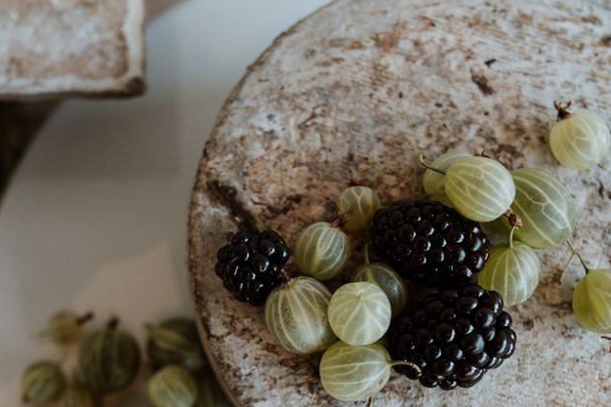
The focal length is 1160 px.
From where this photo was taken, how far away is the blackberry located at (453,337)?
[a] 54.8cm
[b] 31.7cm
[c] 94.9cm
[b]
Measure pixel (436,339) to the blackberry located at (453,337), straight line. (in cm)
0.5cm
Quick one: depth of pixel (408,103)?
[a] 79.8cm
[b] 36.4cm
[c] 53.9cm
[b]
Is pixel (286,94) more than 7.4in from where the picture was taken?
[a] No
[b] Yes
[b]
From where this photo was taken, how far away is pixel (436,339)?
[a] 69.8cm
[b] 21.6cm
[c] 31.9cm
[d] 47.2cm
[c]
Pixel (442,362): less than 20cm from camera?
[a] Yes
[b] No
[b]
